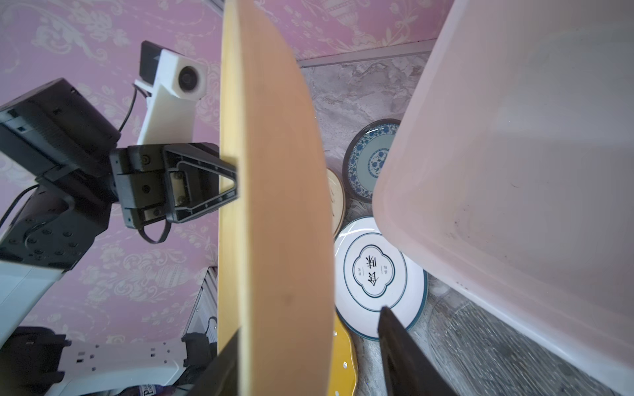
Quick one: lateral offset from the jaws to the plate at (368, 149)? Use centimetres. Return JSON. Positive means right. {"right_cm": 10.3}
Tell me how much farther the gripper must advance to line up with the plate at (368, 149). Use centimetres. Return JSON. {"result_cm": 36.9}
